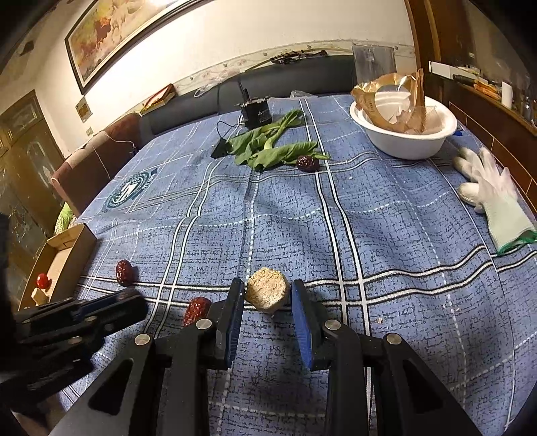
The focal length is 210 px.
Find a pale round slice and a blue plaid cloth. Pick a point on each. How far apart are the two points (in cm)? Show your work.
Pale round slice: pixel (267, 288), depth ~ 11.8 cm
Blue plaid cloth: pixel (379, 235), depth ~ 14.7 cm
Gap across the image ~ 9.5 cm
Depth gap = 14.7 - 11.8 = 2.9 cm
Distance = sqrt(gap across the image**2 + depth gap**2) = sqrt(9.5**2 + 2.9**2) = 9.9 cm
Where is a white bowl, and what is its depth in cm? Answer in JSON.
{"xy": [401, 146], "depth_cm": 18.0}
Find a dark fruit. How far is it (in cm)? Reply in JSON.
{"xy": [308, 164], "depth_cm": 22.4}
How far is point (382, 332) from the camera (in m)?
0.101
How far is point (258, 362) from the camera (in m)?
0.111
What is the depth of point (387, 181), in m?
0.179
